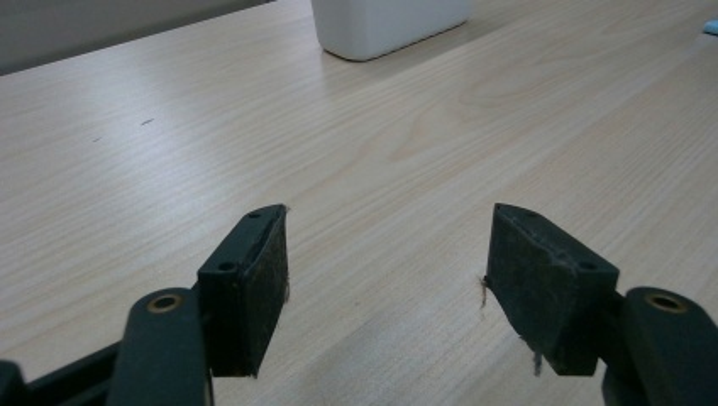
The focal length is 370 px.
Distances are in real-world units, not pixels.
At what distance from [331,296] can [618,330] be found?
0.318 ft

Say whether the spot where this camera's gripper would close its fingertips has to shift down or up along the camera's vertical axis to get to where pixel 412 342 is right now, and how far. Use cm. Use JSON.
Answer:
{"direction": "down", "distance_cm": 4.0}

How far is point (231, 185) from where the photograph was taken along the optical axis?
0.637 ft

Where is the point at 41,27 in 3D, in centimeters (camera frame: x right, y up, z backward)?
(-98.6, 54.6, -113.6)

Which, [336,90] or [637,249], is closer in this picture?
[637,249]

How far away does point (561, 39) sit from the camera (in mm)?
305

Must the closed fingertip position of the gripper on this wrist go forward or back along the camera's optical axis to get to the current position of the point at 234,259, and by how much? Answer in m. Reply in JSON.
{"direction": "back", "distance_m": 0.040}

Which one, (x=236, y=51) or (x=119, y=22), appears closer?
(x=236, y=51)

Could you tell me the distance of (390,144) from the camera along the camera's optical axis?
21.2cm

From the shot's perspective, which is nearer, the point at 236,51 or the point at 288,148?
the point at 288,148

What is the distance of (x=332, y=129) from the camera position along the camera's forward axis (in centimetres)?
22.8

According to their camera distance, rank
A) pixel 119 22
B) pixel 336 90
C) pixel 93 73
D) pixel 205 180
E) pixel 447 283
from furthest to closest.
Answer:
pixel 119 22 > pixel 93 73 > pixel 336 90 > pixel 205 180 > pixel 447 283

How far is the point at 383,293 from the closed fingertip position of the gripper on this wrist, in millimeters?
39

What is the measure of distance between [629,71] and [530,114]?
9.8 centimetres

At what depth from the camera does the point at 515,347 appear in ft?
0.402

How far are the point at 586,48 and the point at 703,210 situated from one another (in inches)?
7.16

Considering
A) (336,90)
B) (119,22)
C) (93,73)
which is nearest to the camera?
(336,90)

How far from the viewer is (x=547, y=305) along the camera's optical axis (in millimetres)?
75

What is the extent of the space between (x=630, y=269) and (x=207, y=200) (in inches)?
7.47

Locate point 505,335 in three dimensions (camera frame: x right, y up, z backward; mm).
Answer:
(50, -45, -126)

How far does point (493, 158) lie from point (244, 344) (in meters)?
0.166

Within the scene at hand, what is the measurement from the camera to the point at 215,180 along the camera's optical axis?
19.8cm

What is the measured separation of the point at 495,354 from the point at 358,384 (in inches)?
1.82

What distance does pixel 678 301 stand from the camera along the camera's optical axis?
0.062 metres

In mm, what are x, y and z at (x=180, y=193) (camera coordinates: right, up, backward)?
(-93, 5, -191)

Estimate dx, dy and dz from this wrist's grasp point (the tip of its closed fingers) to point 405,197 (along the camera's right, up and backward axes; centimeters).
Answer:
(1.3, 1.0, -6.5)

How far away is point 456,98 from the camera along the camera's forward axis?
246mm
